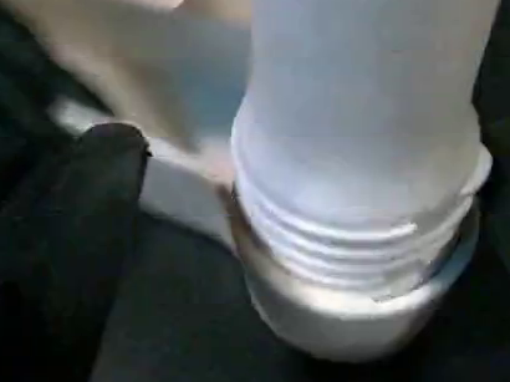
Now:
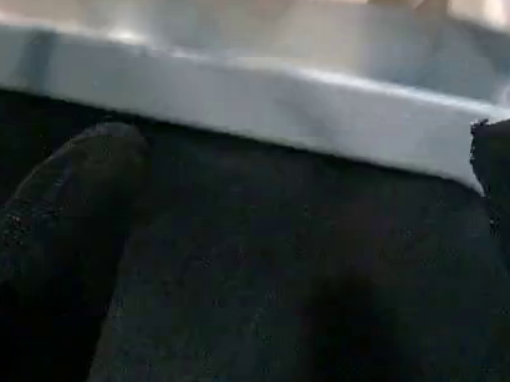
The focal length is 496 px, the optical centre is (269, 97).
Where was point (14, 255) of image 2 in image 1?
on the gripper
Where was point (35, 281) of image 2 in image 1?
on the gripper
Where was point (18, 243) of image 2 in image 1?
on the gripper
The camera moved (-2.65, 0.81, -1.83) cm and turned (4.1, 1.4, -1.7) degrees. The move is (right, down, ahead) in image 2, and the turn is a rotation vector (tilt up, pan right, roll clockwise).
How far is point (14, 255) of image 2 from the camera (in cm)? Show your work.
Match in image 1: it moves with the camera, so can't triangulate
Depth by eye ≈ 6.3 cm
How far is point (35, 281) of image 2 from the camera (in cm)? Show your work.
Match in image 1: it moves with the camera, so can't triangulate
Depth by eye ≈ 6.2 cm
